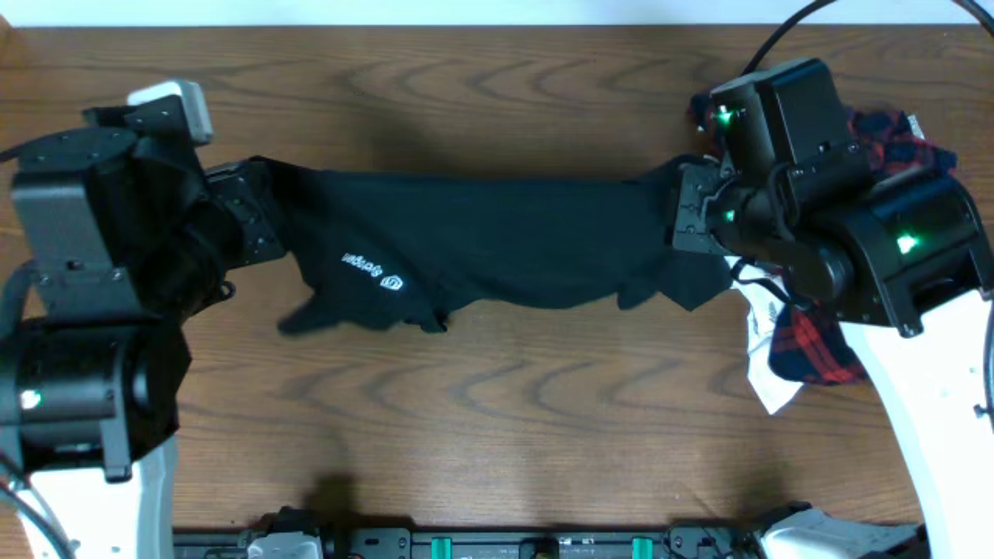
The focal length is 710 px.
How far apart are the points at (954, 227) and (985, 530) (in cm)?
15.9
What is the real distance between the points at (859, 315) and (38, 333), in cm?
42.4
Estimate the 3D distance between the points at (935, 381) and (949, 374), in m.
0.008
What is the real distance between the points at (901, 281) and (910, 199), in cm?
4.3
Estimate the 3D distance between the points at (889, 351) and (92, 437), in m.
0.402
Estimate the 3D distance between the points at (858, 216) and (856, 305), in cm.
4.7
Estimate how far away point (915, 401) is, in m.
0.375
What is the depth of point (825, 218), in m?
0.367
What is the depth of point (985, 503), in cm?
36.6
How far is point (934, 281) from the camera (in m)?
0.357
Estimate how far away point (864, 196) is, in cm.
37.0
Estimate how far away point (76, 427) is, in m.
0.340
